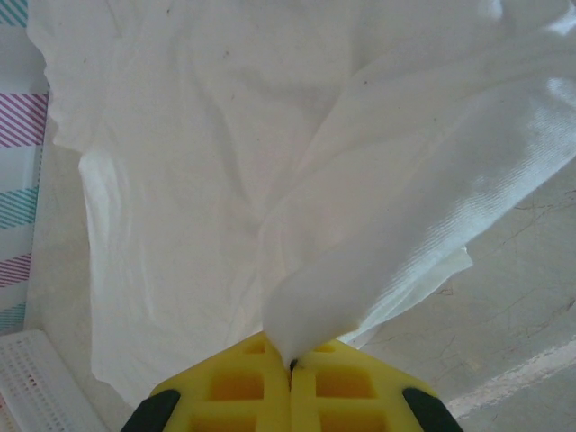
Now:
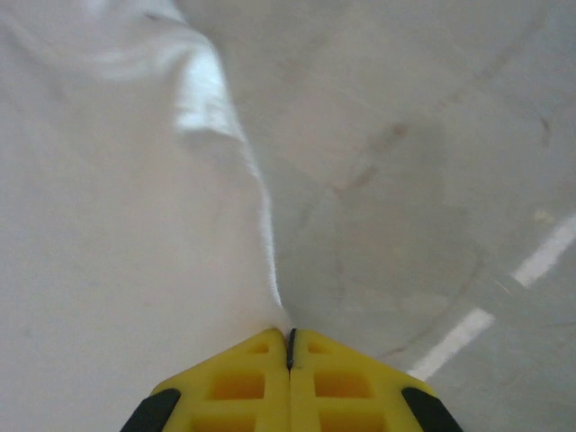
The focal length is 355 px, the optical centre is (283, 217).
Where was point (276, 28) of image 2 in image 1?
out of view
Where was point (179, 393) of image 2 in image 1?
on the gripper
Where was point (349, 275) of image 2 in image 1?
out of view
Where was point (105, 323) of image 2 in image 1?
[364, 334]
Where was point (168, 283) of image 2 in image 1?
[428, 319]
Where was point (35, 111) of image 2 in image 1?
[329, 180]
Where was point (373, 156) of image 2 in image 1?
out of view
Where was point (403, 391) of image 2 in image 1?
on the gripper
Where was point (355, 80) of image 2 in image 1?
out of view
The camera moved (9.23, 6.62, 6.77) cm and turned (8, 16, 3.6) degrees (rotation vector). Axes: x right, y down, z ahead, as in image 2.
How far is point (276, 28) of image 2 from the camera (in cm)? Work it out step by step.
Match in image 1: out of view, so can't triangulate
Depth ≈ 14.0 cm
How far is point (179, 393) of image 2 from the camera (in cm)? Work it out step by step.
Match in image 1: it moves with the camera, so can't triangulate
Depth ≈ 6.3 cm
